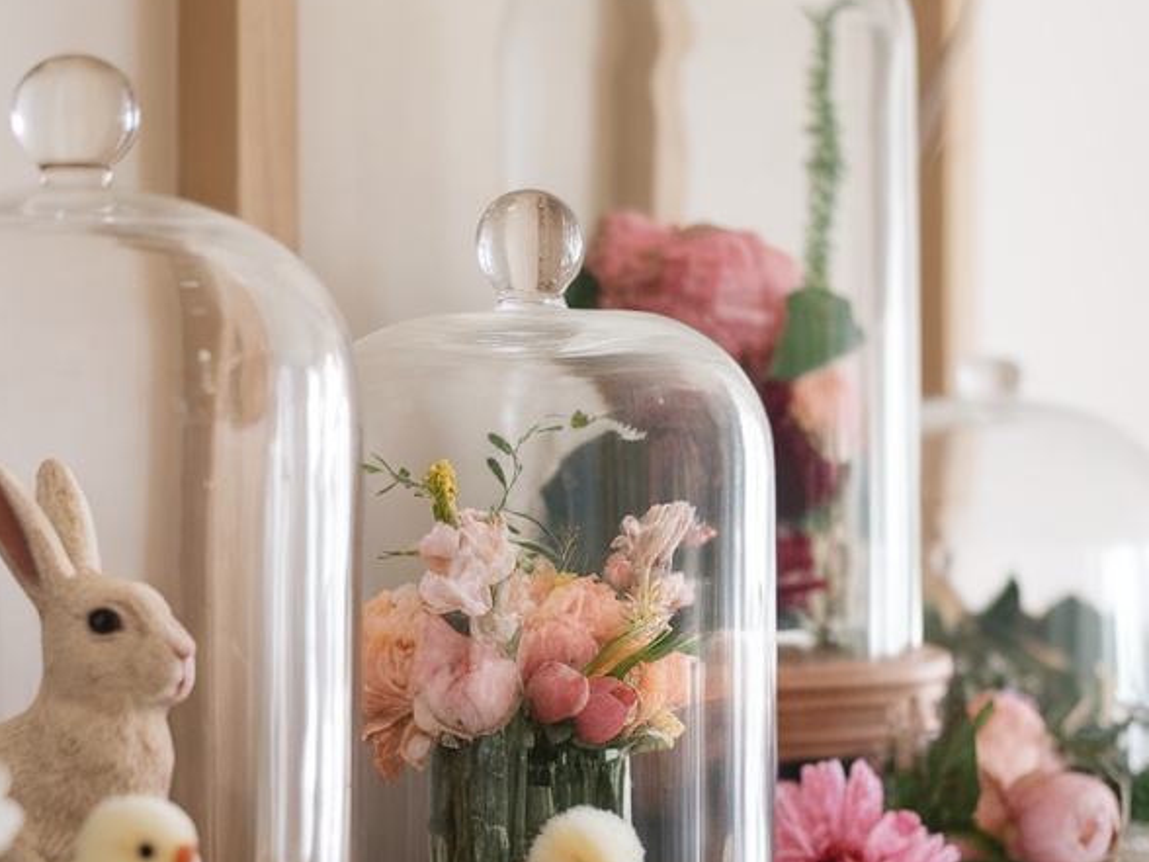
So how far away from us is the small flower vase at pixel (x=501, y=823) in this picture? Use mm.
1167
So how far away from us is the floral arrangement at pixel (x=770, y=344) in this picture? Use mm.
1409
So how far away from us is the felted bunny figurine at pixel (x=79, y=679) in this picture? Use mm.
1033
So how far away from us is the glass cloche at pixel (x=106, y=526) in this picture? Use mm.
1100
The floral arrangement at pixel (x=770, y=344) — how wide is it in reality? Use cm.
11.6
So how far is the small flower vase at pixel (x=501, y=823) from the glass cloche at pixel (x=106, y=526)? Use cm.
17.2
